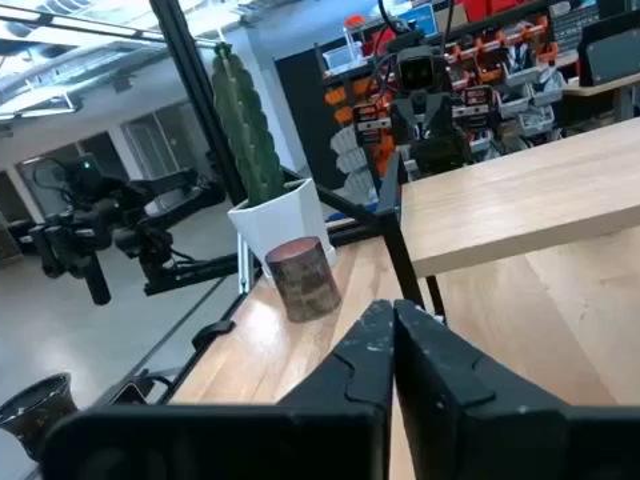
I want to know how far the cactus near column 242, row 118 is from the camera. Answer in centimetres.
Its depth is about 63.4 cm.

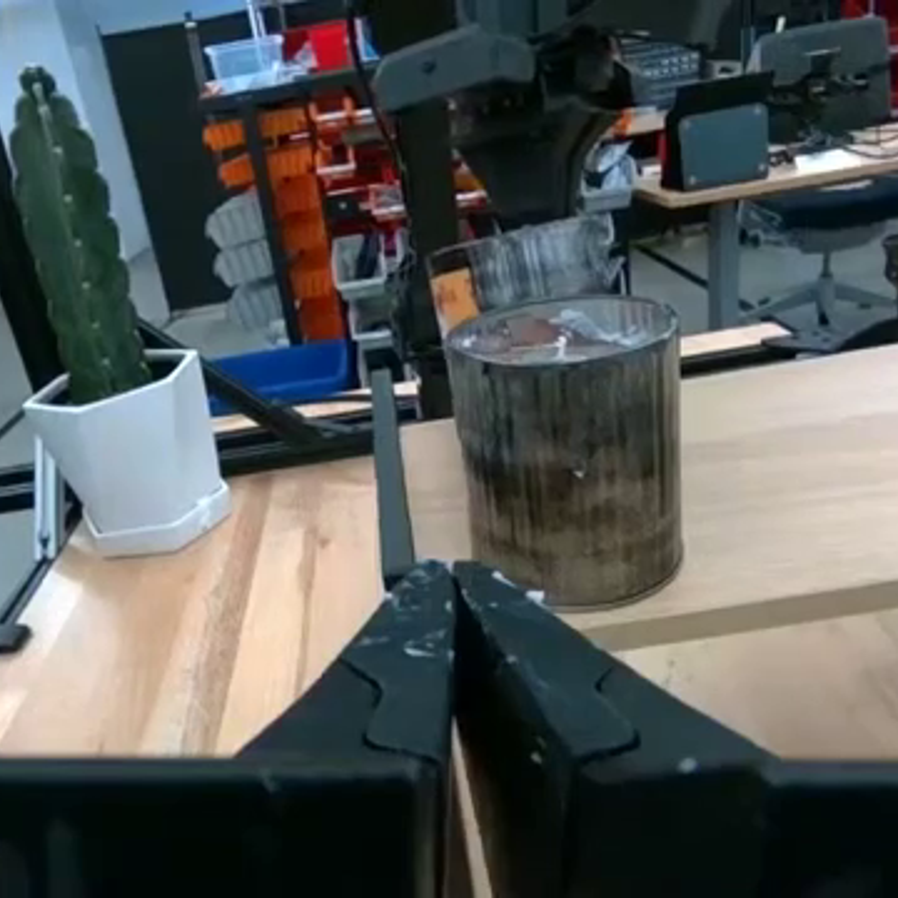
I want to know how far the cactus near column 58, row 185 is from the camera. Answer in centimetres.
Its depth is about 58.8 cm.

